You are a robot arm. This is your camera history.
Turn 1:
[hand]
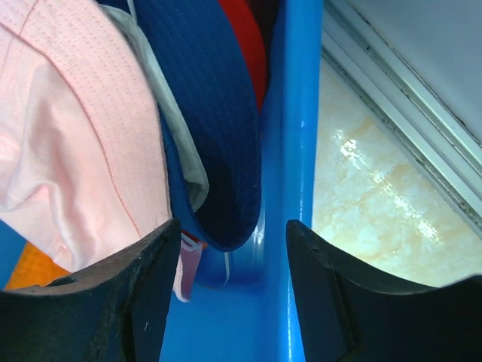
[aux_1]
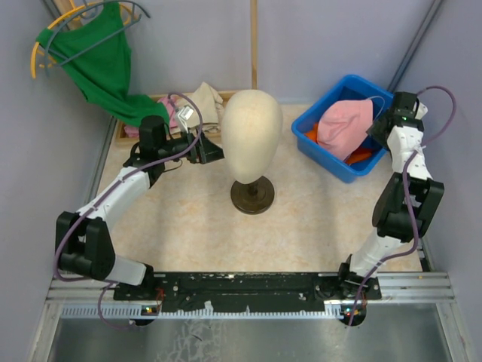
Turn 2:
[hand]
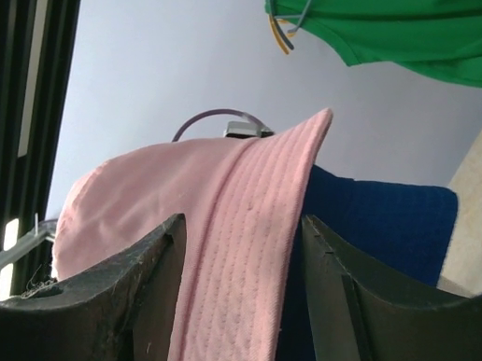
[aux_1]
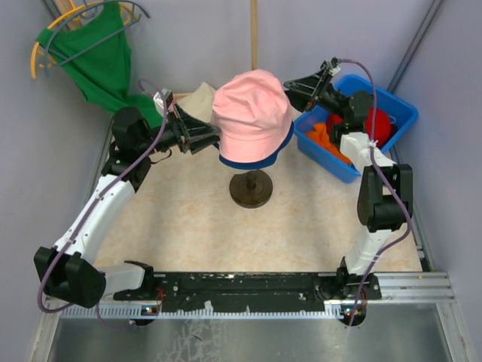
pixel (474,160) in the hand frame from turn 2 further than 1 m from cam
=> No.
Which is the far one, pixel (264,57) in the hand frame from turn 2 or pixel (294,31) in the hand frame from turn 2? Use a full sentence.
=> Measured from the camera, the farther of pixel (264,57) in the hand frame from turn 2 and pixel (294,31) in the hand frame from turn 2 is pixel (264,57) in the hand frame from turn 2.
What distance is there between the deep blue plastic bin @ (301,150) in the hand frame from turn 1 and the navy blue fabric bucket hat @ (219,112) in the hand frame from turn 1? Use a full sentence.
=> Measured in 3D, the distance from the deep blue plastic bin @ (301,150) in the hand frame from turn 1 to the navy blue fabric bucket hat @ (219,112) in the hand frame from turn 1 is 0.053 m.
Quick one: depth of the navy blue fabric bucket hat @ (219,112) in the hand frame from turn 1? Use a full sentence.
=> The distance between the lens and the navy blue fabric bucket hat @ (219,112) in the hand frame from turn 1 is 0.169 m.
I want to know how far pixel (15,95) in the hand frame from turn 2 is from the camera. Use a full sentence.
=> Measured from the camera, pixel (15,95) in the hand frame from turn 2 is 2.263 m away.
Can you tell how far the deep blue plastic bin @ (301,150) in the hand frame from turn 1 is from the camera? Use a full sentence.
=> The depth of the deep blue plastic bin @ (301,150) in the hand frame from turn 1 is 0.151 m.
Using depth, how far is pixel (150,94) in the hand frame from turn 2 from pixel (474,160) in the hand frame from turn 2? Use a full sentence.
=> From pixel (150,94) in the hand frame from turn 2 to pixel (474,160) in the hand frame from turn 2 it is 0.722 m.
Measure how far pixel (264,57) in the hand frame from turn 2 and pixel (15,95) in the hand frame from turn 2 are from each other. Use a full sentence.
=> A straight line from pixel (264,57) in the hand frame from turn 2 to pixel (15,95) in the hand frame from turn 2 would be 2.080 m long.
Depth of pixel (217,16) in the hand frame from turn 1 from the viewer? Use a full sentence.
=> The distance from the camera to pixel (217,16) in the hand frame from turn 1 is 0.154 m.
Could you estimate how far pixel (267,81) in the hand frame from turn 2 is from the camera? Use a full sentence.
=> Seen from the camera, pixel (267,81) in the hand frame from turn 2 lies at a depth of 0.806 m.
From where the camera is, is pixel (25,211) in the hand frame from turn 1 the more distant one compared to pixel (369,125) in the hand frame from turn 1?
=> No.
